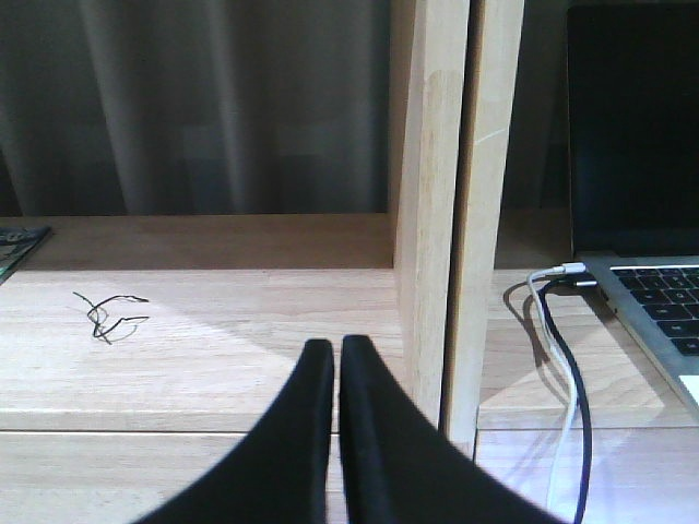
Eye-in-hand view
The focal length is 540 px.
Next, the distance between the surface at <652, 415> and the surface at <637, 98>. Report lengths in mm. 276 mm
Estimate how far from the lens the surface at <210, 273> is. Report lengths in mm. 486 mm
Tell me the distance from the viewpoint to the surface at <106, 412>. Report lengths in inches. 13.3 in
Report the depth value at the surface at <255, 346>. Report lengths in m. 0.390 m
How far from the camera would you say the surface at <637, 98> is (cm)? 47.1 cm
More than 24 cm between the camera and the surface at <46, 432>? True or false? True
